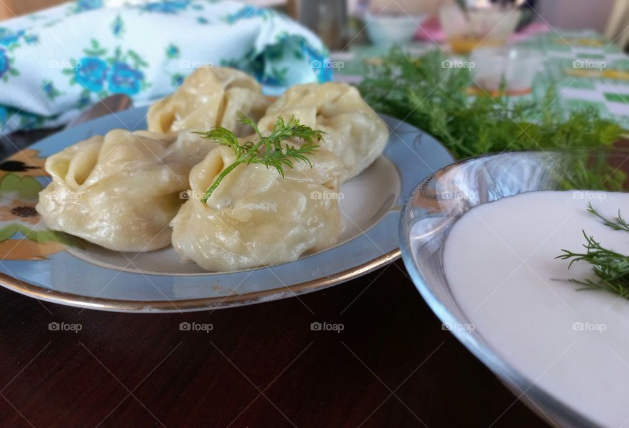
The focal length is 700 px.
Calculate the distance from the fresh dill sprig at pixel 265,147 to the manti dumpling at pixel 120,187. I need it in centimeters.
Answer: 6.1cm
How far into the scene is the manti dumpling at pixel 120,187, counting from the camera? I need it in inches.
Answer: 11.0in
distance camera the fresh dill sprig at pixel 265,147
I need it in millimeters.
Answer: 275mm
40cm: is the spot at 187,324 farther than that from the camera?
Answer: no
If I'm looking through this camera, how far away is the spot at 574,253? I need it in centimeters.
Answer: 21.4cm
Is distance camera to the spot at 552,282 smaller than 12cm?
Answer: no
